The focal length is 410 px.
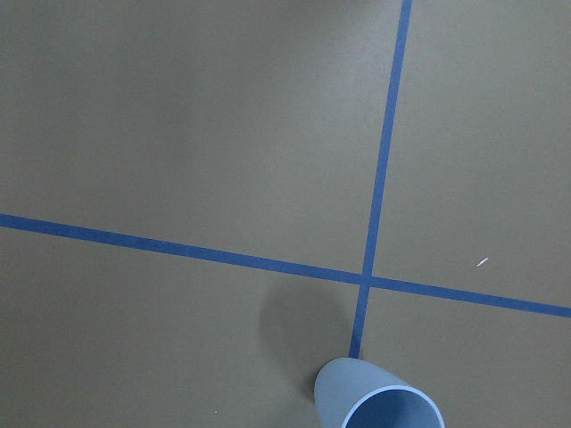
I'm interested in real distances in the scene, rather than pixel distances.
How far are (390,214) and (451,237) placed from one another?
0.068m

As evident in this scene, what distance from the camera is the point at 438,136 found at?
410mm

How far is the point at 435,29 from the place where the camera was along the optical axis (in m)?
0.413

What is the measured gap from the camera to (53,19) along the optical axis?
0.341 meters

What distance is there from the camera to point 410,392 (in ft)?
1.001

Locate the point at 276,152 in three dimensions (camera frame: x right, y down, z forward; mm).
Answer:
(-9, -58, 376)

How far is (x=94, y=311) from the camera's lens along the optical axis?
0.341 meters

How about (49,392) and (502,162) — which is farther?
(502,162)

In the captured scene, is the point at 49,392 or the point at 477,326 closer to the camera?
the point at 49,392

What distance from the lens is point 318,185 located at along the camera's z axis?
0.384 metres

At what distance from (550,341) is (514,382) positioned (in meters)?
0.059

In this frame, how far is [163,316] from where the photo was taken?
0.352m

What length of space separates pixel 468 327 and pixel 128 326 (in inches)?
12.61

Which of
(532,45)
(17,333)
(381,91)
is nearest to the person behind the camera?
(17,333)

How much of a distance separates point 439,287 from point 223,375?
0.220 meters

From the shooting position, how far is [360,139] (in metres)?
0.393

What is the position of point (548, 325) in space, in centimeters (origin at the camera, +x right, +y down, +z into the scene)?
(27.3, 11.3, 43.0)

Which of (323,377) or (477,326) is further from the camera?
(477,326)

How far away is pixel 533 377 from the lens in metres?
0.425

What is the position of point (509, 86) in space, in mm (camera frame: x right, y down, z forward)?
(232, -134, 428)

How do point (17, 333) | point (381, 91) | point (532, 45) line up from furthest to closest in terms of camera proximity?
point (532, 45), point (381, 91), point (17, 333)

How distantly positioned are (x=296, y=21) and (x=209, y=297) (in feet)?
0.862

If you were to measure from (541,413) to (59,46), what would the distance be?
1.880 ft
